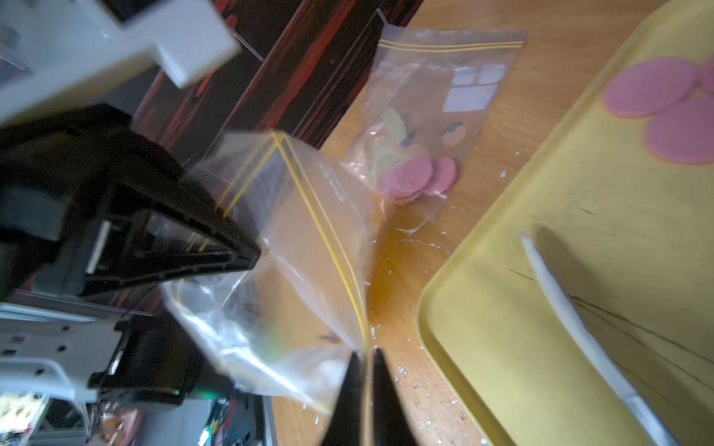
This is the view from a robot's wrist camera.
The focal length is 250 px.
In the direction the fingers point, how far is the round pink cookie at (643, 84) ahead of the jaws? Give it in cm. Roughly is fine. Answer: 13 cm.
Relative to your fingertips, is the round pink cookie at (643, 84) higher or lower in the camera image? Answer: In the camera image, the round pink cookie at (643, 84) appears higher than the fingertips.
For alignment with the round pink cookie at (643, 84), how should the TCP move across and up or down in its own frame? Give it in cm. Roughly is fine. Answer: 19 cm right and 9 cm up, roughly.
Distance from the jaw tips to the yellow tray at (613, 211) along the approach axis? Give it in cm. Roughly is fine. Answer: 8 cm more.
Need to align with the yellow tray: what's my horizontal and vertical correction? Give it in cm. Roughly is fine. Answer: Approximately 16 cm right and 2 cm up.
